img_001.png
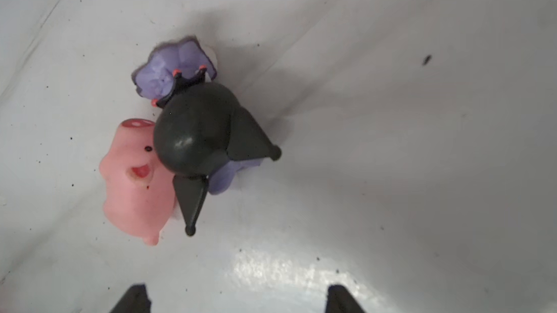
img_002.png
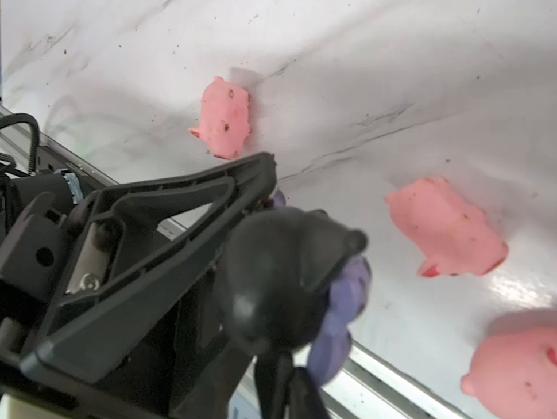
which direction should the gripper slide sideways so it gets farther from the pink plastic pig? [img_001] right
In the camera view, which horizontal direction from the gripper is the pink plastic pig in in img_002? right
